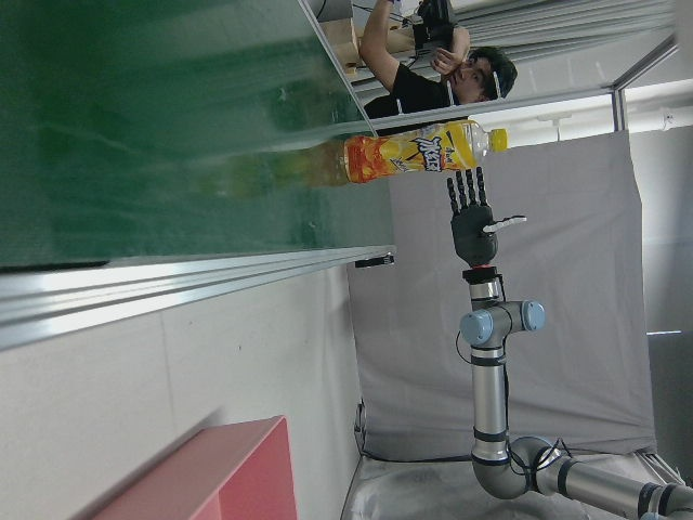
Q: How far away does pixel column 554, row 471 sit from the point where this was shot? Measure in millimeters.
A: ~1197 mm
Q: How far is pixel column 115, row 229 from me, looking through this camera? Measure in millimeters.
A: ~175 mm
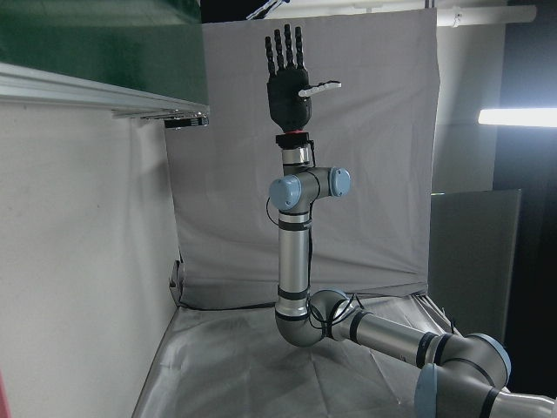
Q: How far away does pixel column 231, row 204 sit from the point where this was shot? Measure in millimeters.
A: ~1441 mm
Q: How far is pixel column 69, row 104 from me, looking through this camera? Measure in millimeters.
A: ~335 mm
